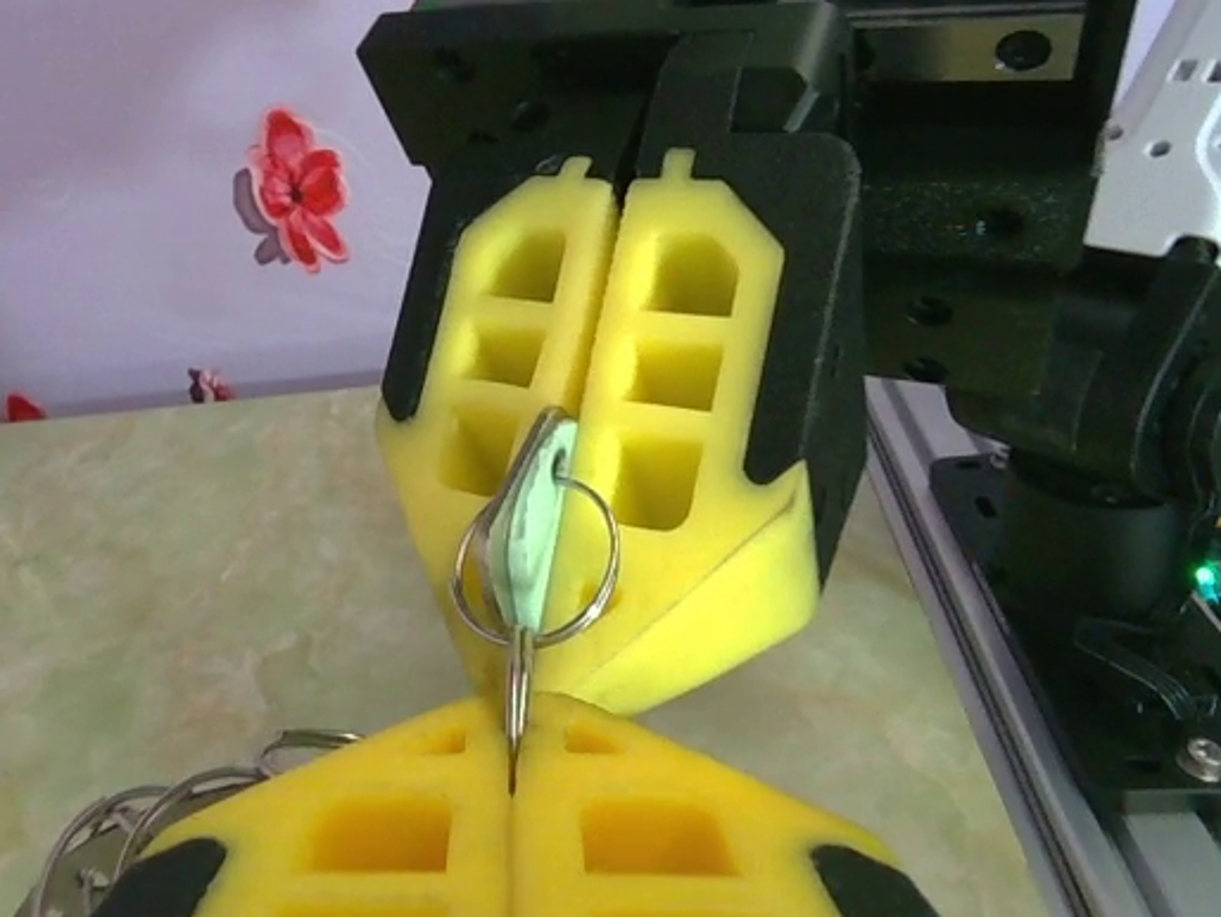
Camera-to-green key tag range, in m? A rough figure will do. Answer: Approximately 0.10 m
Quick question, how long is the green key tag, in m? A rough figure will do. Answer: Approximately 0.02 m
